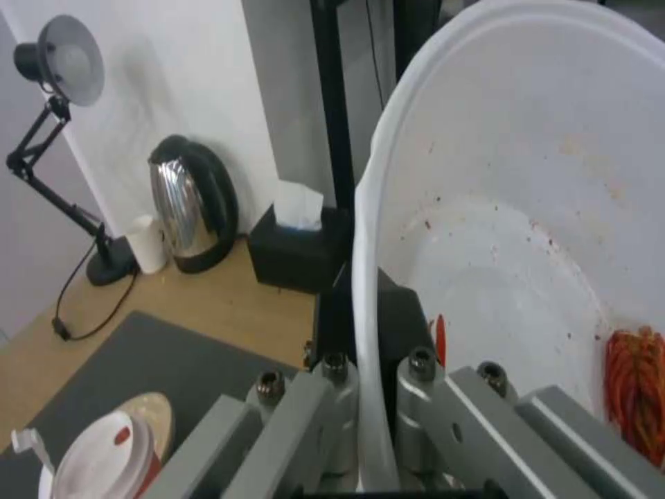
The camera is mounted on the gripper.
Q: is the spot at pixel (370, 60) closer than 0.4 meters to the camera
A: No
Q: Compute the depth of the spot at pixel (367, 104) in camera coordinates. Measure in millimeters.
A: 1040 millimeters
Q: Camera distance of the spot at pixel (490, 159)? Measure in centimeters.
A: 18.9 centimeters
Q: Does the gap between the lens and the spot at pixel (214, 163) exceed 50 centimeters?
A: Yes
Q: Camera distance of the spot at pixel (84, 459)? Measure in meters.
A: 0.333 meters
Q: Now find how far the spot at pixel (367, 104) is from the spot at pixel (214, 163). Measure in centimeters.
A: 50.7 centimeters
